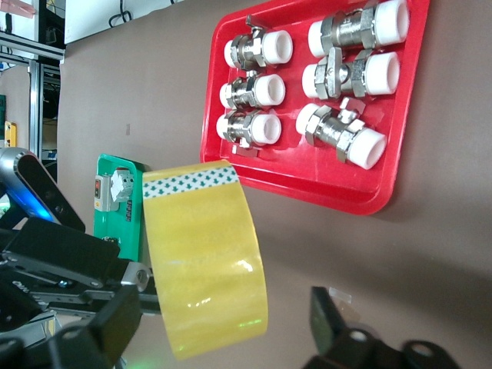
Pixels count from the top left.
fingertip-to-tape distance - 32 mm
